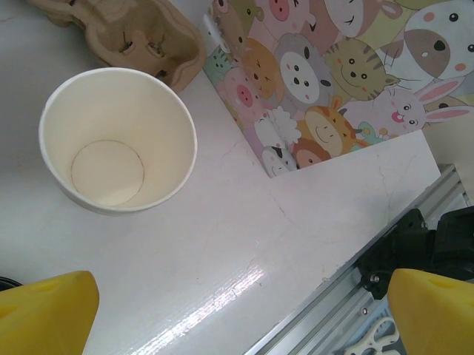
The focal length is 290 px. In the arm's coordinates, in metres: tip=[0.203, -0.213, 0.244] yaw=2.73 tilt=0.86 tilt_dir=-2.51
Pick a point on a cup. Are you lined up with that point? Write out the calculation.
Cup: at (119, 140)
Spot straight below the gripper: (124, 267)
Offset right in the picture ≈ -0.022 m
Offset up in the picture ≈ 0.113 m
Picture right, in the arm's axes = (cos(yaw), sin(yaw)) = (cos(2.73), sin(2.73)) = (-0.916, 0.400)
Picture up, in the arm's axes = (-sin(yaw), cos(yaw)) = (-0.400, -0.916)
Move = offset right × picture right + offset up × picture up = -0.022 × (-0.916, 0.400) + 0.113 × (-0.400, -0.916) = (-0.025, -0.112) m
New position = tip + move = (0.203, -0.213) + (-0.025, -0.112) = (0.178, -0.325) m
Distance to move = √((-0.025)² + (-0.112)²) = 0.115 m
Lined up (within 0.02 m)? 0.115 ≥ 0.02, so no
